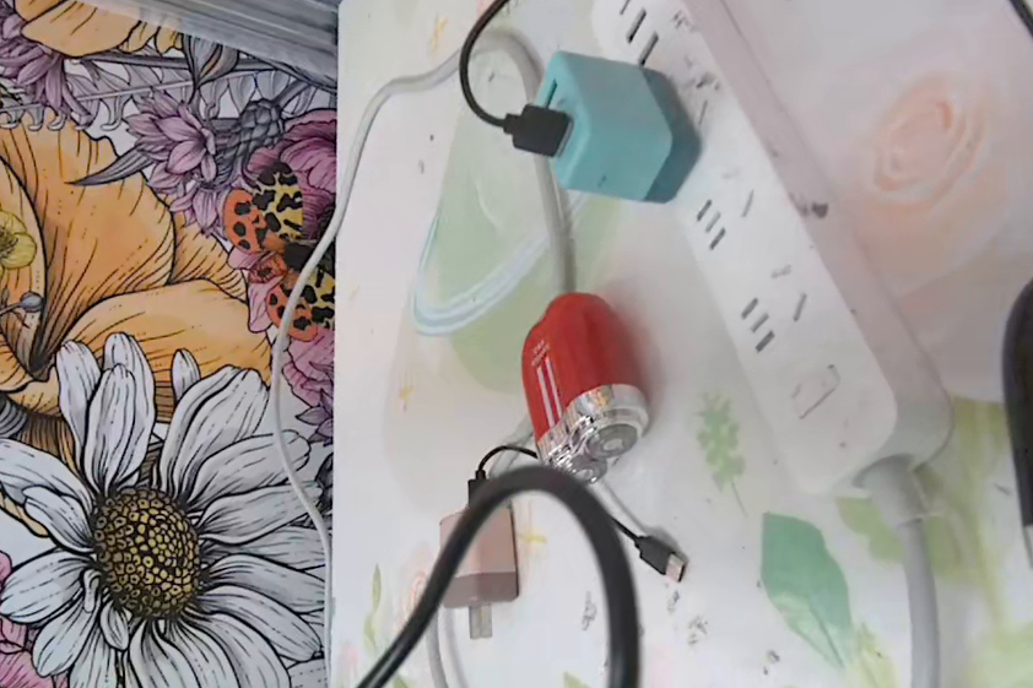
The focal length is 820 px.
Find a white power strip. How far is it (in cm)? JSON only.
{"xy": [845, 382], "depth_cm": 22.9}
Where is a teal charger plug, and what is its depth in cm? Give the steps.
Position in the image: (632, 147)
Edge pixels: (606, 195), (628, 63)
Apparent size = sqrt((628 - 606)**2 + (195 - 63)**2) = 134 px
Real size ~ 4.3 cm
Depth = focal length * real size / apparent size = 820 * 4.3 / 134 = 26.3 cm
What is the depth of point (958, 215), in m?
0.228
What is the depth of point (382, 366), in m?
0.590
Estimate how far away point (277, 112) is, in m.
0.752
